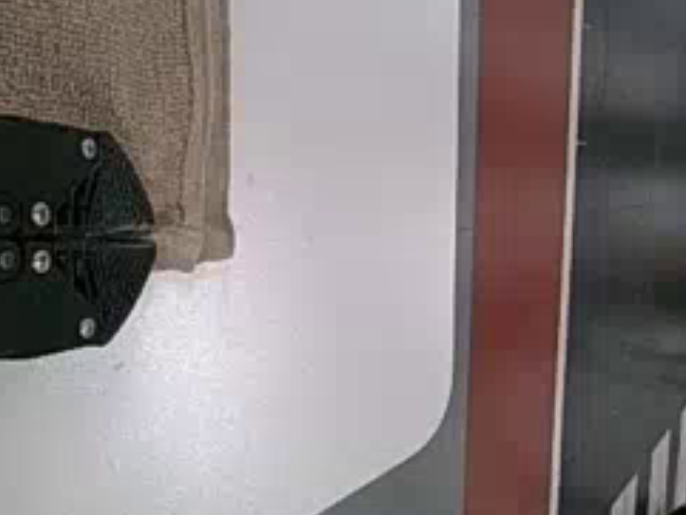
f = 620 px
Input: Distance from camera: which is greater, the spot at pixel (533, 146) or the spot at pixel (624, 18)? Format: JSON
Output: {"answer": "spot at pixel (624, 18)"}
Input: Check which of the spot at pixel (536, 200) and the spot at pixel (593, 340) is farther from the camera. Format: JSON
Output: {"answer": "spot at pixel (593, 340)"}
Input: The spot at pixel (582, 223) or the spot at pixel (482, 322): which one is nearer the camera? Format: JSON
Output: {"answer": "spot at pixel (482, 322)"}
